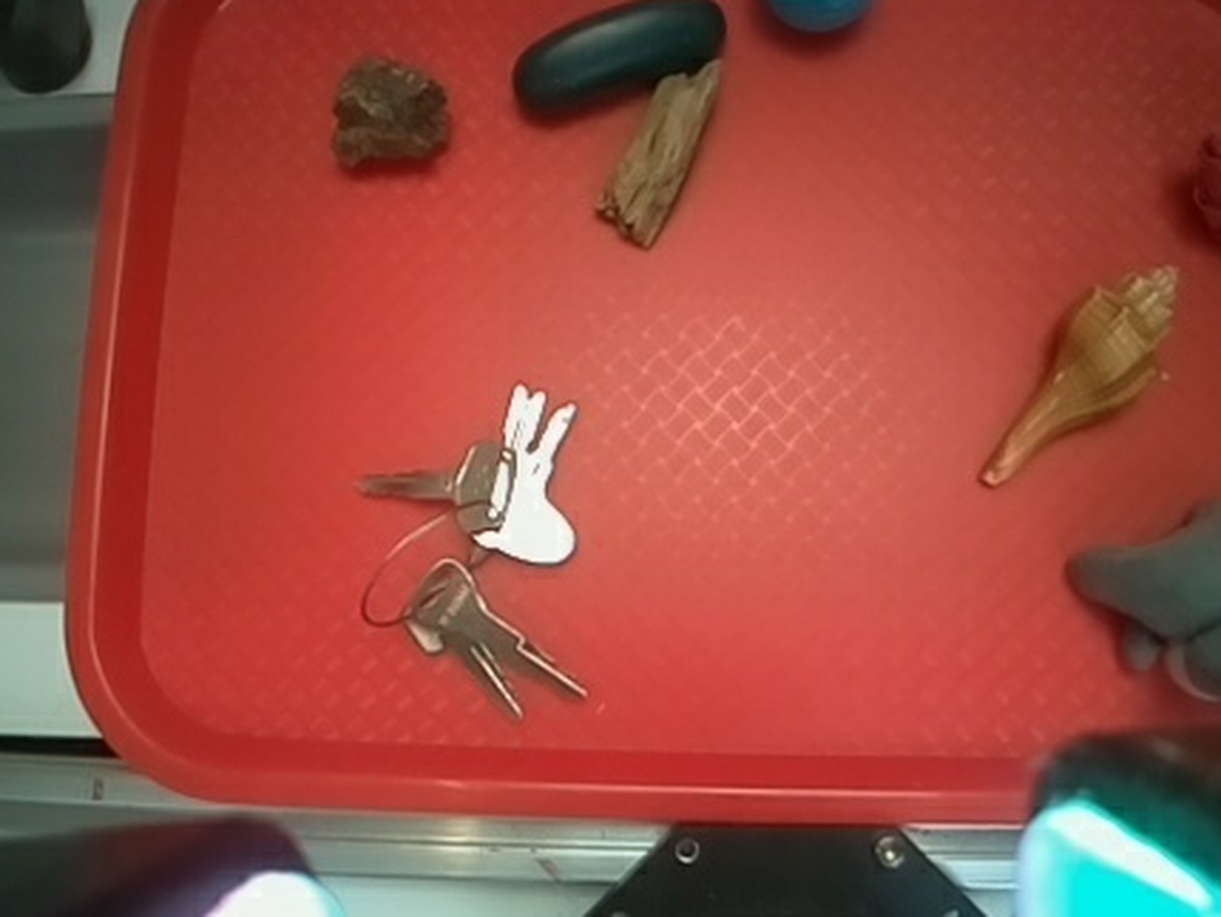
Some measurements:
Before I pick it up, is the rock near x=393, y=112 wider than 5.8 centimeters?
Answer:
Nope.
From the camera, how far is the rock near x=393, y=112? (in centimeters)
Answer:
30.1
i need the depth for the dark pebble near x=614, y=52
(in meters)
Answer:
0.301
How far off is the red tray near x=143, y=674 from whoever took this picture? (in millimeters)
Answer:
299
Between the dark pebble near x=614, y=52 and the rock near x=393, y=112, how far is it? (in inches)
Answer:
3.0
